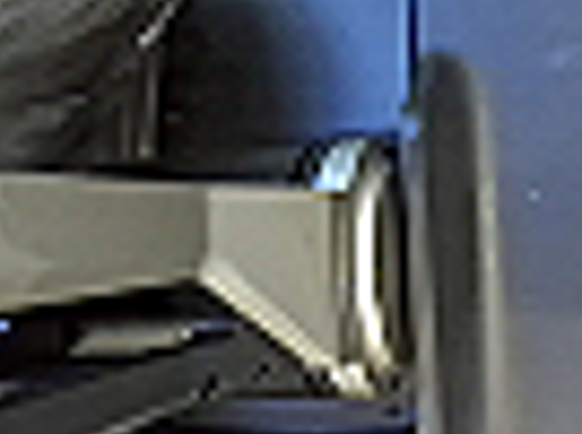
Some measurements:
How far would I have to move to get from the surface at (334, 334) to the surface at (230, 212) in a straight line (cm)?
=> Estimated: 7.7cm.
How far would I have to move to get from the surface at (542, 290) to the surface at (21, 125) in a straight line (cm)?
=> Estimated: 25.7cm.
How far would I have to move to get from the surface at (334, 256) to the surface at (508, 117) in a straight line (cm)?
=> Estimated: 13.9cm.
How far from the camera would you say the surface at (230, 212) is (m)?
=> 0.271m, roughly.
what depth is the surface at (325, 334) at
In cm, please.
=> Close to 31.3cm.
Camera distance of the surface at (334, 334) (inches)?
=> The depth is 12.5in.
